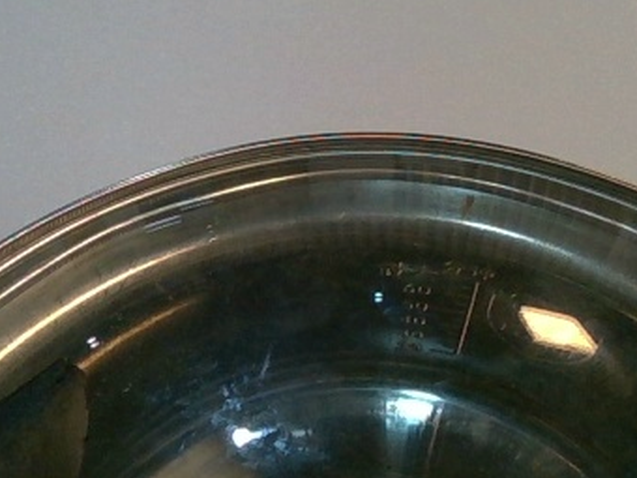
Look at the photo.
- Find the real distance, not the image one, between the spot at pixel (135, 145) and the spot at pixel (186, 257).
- about 216 mm
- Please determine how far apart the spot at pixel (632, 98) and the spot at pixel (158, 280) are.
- about 292 mm
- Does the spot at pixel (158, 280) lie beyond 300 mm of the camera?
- no
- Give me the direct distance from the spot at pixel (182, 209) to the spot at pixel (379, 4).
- about 286 mm
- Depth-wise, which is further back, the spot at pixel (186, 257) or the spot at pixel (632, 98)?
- the spot at pixel (632, 98)
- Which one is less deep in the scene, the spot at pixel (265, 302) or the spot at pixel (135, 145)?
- the spot at pixel (265, 302)
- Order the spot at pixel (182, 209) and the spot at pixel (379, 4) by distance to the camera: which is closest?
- the spot at pixel (182, 209)
